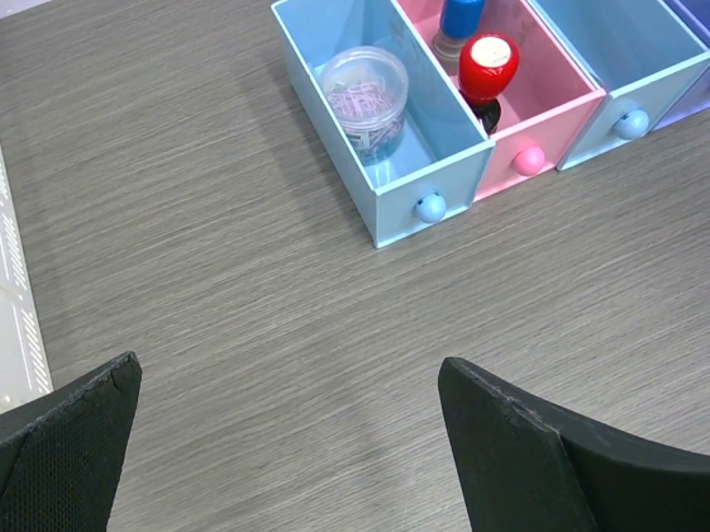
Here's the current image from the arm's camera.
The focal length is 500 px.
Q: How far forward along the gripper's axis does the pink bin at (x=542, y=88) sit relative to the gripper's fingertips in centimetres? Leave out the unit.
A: 23.9
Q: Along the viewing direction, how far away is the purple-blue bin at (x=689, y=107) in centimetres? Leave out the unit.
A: 35.0
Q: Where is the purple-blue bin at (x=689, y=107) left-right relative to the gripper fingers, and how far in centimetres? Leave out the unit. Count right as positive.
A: +27.8
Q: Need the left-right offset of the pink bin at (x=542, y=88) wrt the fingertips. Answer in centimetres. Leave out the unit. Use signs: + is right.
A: +16.3
